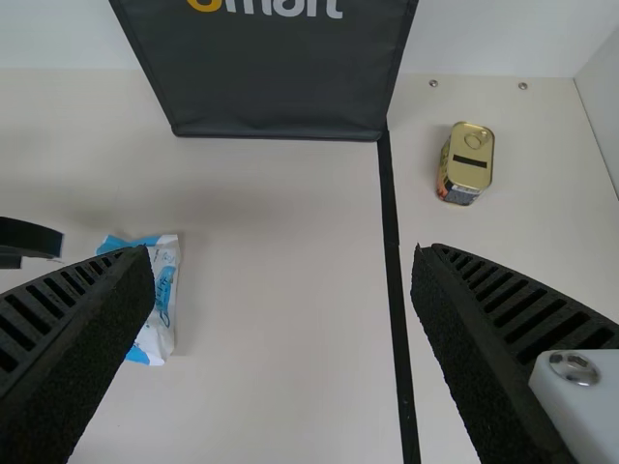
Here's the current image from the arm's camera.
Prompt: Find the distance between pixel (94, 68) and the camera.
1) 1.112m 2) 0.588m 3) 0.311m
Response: 2) 0.588m

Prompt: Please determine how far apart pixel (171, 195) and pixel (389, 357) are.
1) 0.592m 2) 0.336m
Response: 2) 0.336m

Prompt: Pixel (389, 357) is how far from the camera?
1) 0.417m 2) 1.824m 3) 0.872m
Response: 1) 0.417m

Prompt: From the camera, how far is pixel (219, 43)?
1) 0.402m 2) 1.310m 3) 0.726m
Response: 1) 0.402m

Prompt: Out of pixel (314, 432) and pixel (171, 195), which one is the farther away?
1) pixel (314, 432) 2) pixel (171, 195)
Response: 2) pixel (171, 195)

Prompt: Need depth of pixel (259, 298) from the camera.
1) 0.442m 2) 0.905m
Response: 1) 0.442m

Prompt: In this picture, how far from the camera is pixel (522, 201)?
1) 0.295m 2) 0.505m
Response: 2) 0.505m

